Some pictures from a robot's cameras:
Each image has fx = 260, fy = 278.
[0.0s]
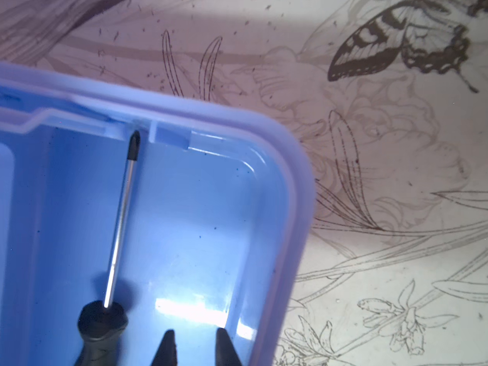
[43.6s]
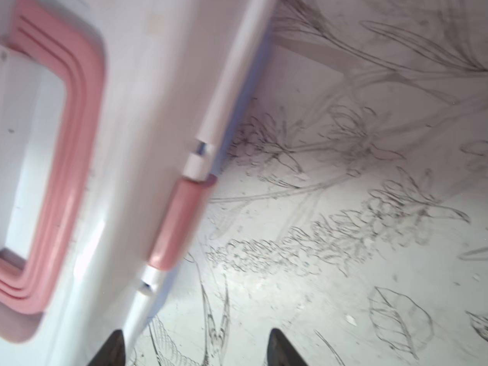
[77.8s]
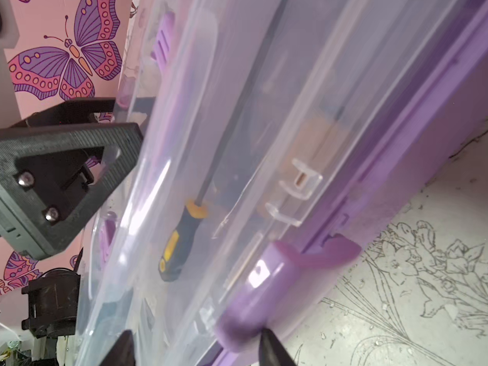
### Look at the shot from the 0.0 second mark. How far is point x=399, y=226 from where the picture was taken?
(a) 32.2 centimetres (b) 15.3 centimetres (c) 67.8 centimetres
(b)

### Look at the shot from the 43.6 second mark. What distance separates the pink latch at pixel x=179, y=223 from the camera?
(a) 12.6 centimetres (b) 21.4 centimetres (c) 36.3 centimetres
(a)

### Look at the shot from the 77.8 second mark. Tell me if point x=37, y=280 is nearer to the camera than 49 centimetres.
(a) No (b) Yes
(b)

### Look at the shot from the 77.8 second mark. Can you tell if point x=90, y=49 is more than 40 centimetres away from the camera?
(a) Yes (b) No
(a)

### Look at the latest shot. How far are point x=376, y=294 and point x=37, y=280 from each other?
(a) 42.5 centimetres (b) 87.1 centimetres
(a)

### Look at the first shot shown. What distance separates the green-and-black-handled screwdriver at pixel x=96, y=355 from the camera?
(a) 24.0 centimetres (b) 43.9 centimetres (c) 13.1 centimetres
(c)

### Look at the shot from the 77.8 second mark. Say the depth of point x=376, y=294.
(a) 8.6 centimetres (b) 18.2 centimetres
(b)

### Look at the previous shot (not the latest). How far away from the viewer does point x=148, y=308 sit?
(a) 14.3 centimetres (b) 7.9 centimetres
(a)

